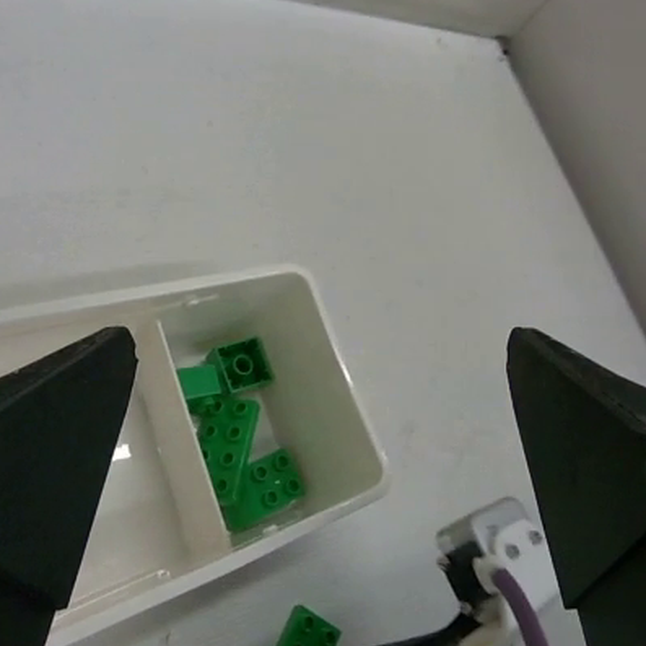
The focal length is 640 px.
Prompt: Say whether the green brick @ (308, 625) is less than 50 cm from the pincer tips.
Response: yes

Prompt: After a 1 cm push forward along its pointing axis, is the end effector still shy of the white rectangular plastic tray @ (160, 544)?
Response: yes

Prompt: What side-to-side motion aligns the claw with the white rectangular plastic tray @ (160, 544)?
Response: left 10.4 cm

